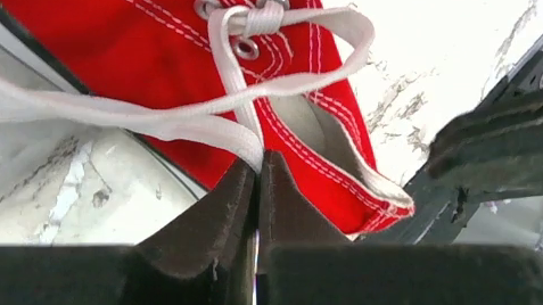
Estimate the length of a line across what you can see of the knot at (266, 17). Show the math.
Real size ≈ 1.0 cm
Edges: (246, 20), (283, 15)
Size in pixels = √((283 − 246)² + (20 − 15)²) = 37 px
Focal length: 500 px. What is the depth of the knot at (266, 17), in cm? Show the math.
Depth = focal length × real size ÷ size in pixels = 500 × 1.0 ÷ 37 = 13.5 cm
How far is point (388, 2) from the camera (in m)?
0.282
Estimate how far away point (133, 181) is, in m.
0.185
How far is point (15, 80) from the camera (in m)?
0.139
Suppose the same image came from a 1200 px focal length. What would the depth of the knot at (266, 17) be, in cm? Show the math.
Depth = focal length × real size ÷ size in pixels = 1200 × 1.0 ÷ 37 = 32.4 cm
